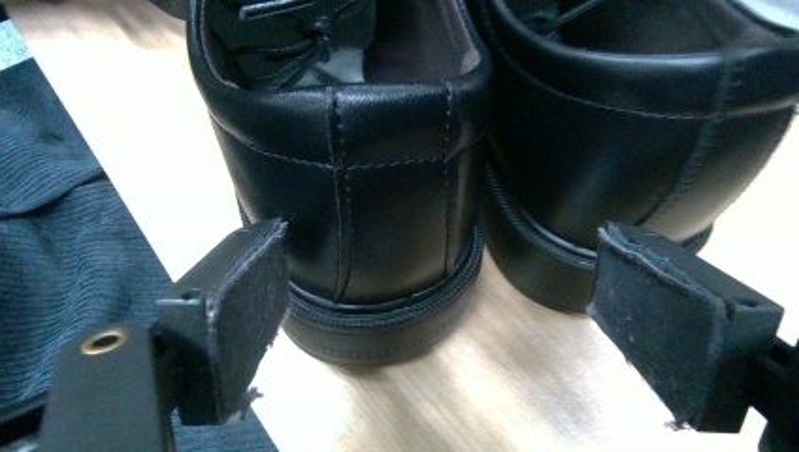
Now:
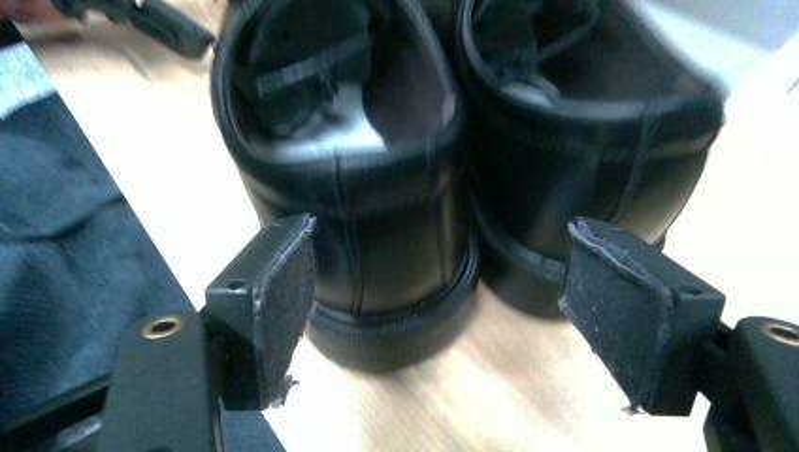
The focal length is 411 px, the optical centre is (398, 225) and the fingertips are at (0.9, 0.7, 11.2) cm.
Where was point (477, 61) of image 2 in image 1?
[504, 9]
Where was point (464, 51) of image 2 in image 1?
[493, 2]
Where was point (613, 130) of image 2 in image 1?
[682, 81]
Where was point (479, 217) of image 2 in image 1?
[497, 194]
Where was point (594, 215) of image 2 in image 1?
[638, 194]
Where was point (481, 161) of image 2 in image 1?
[504, 131]
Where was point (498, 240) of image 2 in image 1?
[517, 221]
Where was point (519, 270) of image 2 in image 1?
[541, 256]
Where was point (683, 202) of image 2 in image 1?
[746, 183]
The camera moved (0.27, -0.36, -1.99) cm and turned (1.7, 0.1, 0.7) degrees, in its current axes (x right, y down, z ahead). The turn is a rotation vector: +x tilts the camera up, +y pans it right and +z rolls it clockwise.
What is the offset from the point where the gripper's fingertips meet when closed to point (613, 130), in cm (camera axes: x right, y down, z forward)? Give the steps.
Match in image 1: (682, 81)
Lens distortion: small
With the camera's turn undone = (682, 81) rotated by (-1.7, -0.1, -0.7) degrees = (676, 91)
Shift in x = 676 - 613 = 63 px
Pixels from centre = 676 - 398 = 278 px
Depth = (focal length × move right - pixels from centre × move ahead) / shift = (411 × 0.27 - 278 × (-1.99)) / 63 = (110.97 - (-553.22)) / 63 = 664.19 / 63 = 10.5 cm
Right of the camera = (x - centre x) × depth / focal length = (613 - 398) × 10.5 / 411 = 5.5 cm
Down from the camera = (y - centre y) × depth / focal length = (130 - 225) × 10.5 / 411 = -2.4 cm
From the fingertips = (right, down, depth) - fingertips = (5.5, -2.4, 10.5) - (0.9, 0.7, 11.2) = (4.6, -3.1, -0.7) cm
Would closing now pinch that exact spot? no
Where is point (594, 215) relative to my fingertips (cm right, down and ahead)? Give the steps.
Match in image 1: (638, 194)
Lens distortion: small
With the camera's turn undone = (638, 194) rotated by (-1.7, -0.1, -0.7) degrees = (636, 203)
Shift in x = 636 - 594 = 42 px
Pixels from centre = 636 - 398 = 238 px
Depth = (focal length × move right - pixels from centre × move ahead) / shift = (411 × 0.27 - 238 × (-1.99)) / 42 = (110.97 - (-473.62)) / 42 = 584.59 / 42 = 13.9 cm
Right of the camera = (x - centre x) × depth / focal length = (594 - 398) × 13.9 / 411 = 6.6 cm
Down from the camera = (y - centre y) × depth / focal length = (215 - 225) × 13.9 / 411 = -0.3 cm
From the fingertips = (right, down, depth) - fingertips = (6.6, -0.3, 13.9) - (0.9, 0.7, 11.2) = (5.7, -1.0, 2.7) cm
Would closing now pinch that exact spot? no
